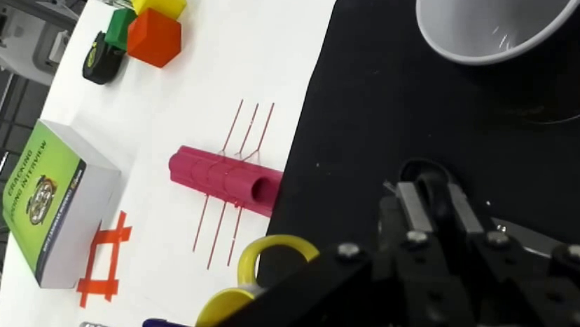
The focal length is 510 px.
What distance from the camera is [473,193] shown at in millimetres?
329

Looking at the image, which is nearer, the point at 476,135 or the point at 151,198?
the point at 476,135

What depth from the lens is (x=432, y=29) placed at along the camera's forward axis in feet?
0.865

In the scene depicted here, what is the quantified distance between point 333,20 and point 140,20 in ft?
1.028

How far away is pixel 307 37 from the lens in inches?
19.67

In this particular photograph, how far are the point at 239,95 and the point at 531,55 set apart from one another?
1.223ft

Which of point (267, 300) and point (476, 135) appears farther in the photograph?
point (476, 135)

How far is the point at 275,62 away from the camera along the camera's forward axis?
526 millimetres

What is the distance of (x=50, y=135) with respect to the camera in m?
0.819

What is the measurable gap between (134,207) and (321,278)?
0.579 meters

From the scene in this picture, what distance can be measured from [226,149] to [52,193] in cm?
32.6

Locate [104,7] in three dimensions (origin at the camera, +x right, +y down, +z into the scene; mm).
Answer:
(-326, -276, 943)

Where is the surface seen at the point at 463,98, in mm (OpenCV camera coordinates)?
(124, -46, 353)

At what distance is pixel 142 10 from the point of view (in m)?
0.698

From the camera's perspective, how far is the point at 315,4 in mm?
505

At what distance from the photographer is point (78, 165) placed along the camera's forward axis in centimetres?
70.4

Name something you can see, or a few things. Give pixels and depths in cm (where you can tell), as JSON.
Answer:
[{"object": "pink tube", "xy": [227, 179], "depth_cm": 48.5}, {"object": "scissors", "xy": [527, 238]}]

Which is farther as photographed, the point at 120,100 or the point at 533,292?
the point at 120,100
